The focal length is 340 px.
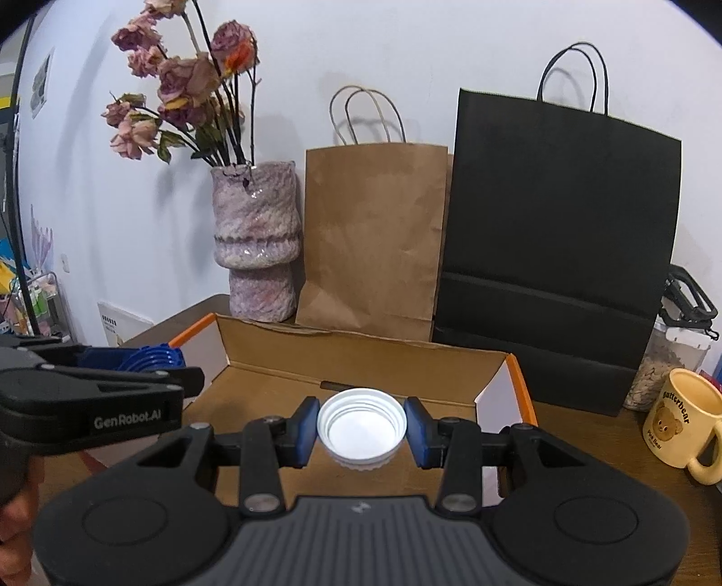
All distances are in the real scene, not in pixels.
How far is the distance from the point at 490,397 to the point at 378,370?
11.9 cm

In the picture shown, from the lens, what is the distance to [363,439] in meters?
0.126

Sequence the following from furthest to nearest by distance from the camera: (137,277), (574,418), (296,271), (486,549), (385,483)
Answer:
(137,277)
(296,271)
(574,418)
(385,483)
(486,549)

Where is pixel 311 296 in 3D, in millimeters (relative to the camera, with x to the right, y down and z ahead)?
(-77, -43, 495)

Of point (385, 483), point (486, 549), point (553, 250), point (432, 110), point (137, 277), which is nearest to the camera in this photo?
point (486, 549)

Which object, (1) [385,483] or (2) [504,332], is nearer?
(1) [385,483]

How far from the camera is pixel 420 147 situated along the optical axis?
35.7cm

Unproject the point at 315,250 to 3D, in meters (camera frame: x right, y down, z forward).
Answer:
(-0.068, -0.108, 0.473)

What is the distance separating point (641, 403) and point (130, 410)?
0.490 m

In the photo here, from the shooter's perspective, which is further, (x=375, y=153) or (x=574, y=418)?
(x=375, y=153)

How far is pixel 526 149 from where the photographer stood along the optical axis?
0.881 ft

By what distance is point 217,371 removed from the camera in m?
0.370

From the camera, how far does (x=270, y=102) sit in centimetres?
45.0

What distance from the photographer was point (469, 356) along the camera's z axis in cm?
31.7

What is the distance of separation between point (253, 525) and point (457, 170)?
0.341 meters

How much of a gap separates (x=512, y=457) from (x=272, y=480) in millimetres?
61

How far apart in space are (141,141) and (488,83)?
0.474m

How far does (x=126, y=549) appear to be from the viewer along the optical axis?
3.4 centimetres

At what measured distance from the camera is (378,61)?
1.205 feet

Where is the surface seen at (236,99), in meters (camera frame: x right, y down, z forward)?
(-0.154, -0.276, 0.320)

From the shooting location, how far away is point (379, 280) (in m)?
0.421

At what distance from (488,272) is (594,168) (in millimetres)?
162

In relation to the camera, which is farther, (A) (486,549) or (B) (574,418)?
(B) (574,418)
